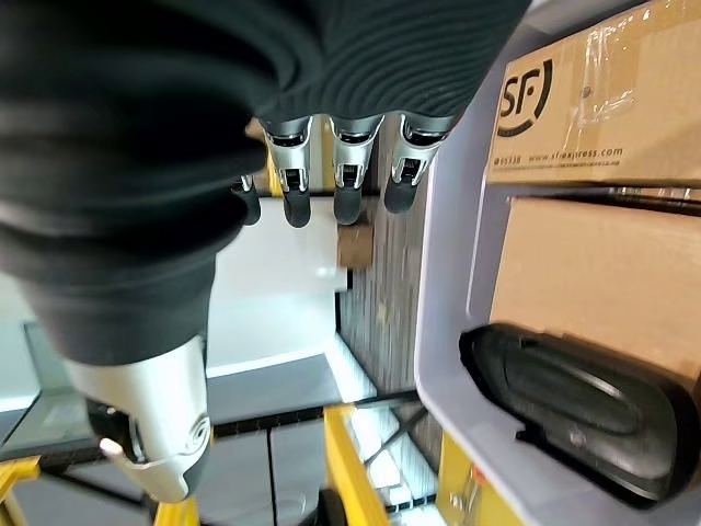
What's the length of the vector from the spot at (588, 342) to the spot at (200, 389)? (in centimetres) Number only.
34.4
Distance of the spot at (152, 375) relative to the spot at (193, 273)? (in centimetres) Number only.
2.2
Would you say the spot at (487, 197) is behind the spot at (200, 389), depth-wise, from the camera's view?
Yes
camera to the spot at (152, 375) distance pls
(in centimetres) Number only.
6.7
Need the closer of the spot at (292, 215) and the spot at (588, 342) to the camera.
spot at (292, 215)
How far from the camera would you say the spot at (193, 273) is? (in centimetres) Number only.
6.3
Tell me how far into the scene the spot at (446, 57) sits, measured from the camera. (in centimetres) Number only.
6.8
